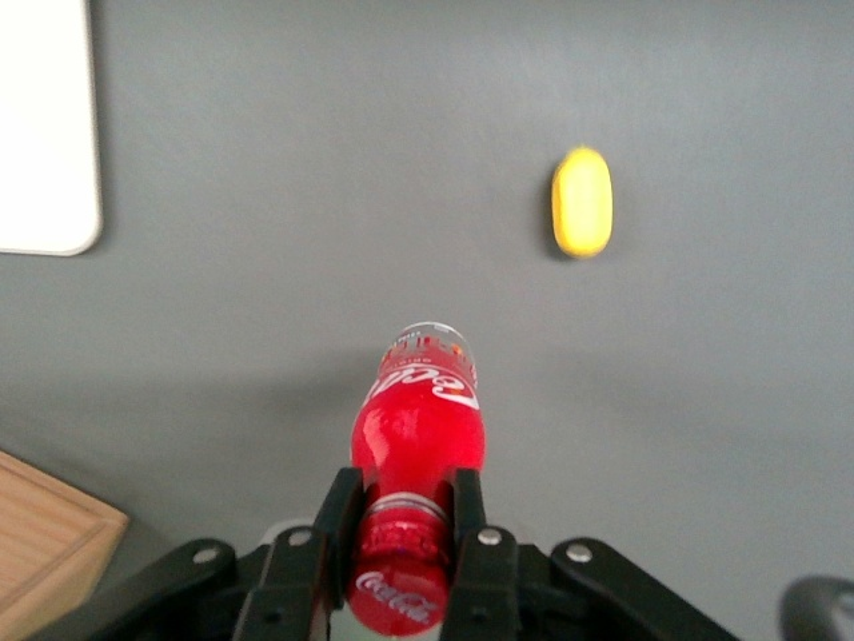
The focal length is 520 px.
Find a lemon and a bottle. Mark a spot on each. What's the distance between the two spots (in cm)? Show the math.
Lemon: at (583, 202), depth ≈ 41.9 cm
Bottle: at (415, 441), depth ≈ 15.5 cm
Difference in the image plane ≈ 18.5 cm
Depth difference = 41.9 − 15.5 = 26.4 cm
Straight-line distance = √(difference in the image plane² + depth difference²) = √(18.5² + 26.4²) = 32.2 cm
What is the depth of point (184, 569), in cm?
9.8
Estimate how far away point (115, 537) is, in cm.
49.9
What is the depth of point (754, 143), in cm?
45.6
